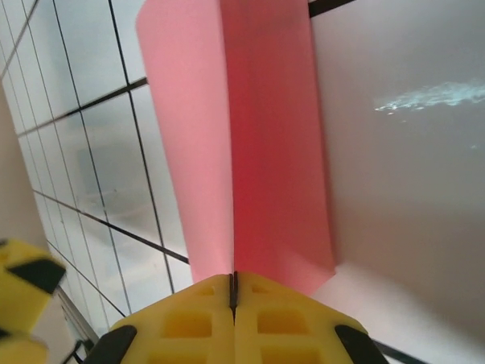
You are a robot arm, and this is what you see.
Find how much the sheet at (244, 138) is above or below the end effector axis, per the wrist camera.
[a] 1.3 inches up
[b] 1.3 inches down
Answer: [a]
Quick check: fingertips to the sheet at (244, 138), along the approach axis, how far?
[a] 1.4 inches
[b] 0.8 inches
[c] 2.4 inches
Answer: [a]
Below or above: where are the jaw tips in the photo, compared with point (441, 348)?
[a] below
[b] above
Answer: [b]
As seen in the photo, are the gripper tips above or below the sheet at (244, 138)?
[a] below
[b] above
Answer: [a]
